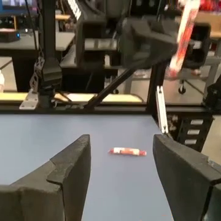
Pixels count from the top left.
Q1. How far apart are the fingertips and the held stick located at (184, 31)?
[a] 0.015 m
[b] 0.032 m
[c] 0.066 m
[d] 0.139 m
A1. d

